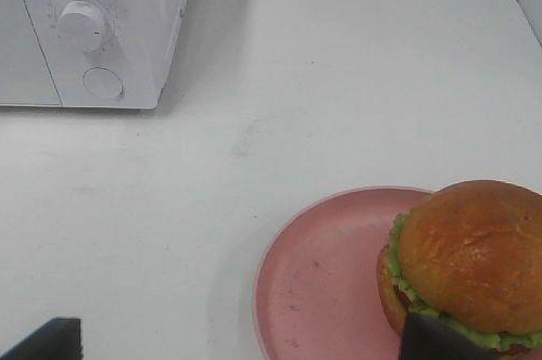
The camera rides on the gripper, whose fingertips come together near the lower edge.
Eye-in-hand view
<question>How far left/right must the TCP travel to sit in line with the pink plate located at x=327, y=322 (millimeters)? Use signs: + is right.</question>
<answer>67</answer>
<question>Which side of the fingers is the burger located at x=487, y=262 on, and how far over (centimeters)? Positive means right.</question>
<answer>13.6</answer>
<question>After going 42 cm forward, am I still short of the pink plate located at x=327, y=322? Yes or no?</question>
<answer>no</answer>
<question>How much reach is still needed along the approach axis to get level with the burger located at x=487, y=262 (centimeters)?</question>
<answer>16.1</answer>
